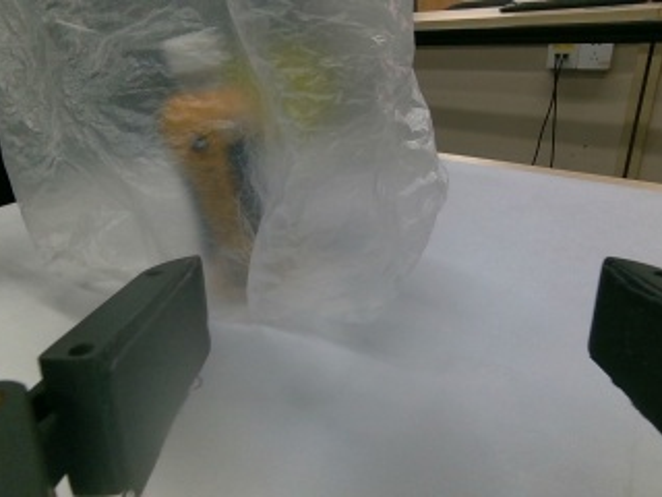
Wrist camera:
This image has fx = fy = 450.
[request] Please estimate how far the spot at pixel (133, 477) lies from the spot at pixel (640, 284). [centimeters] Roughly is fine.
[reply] About 9 cm.
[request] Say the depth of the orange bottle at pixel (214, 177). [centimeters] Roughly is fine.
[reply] 27 cm, roughly.
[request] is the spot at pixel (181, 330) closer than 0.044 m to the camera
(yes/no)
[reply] No
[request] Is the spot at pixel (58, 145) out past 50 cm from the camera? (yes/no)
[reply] No
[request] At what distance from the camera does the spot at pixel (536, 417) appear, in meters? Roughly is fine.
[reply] It's 0.20 m away.
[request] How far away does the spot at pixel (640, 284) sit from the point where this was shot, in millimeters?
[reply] 79 mm.
